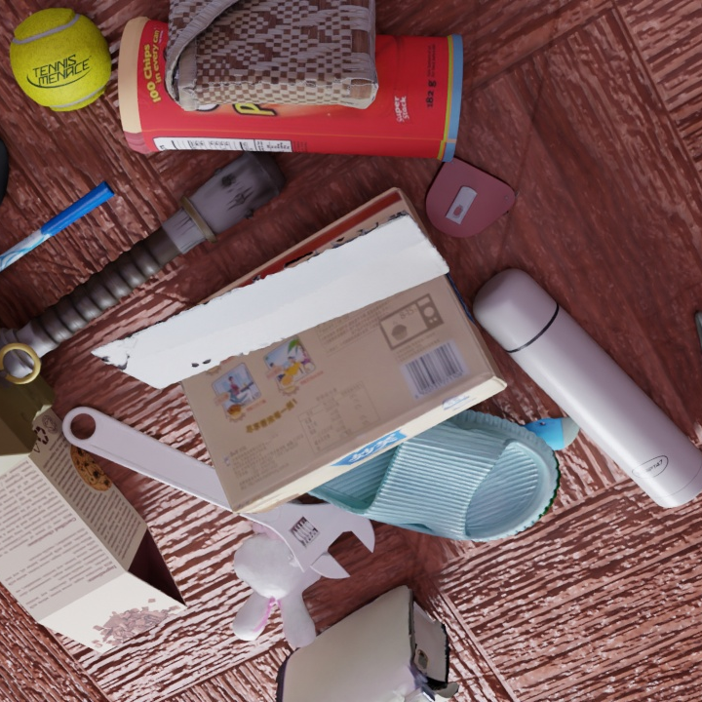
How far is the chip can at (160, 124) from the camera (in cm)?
59.1
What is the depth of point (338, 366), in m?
0.609
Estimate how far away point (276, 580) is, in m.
0.738
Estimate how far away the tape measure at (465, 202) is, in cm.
64.3
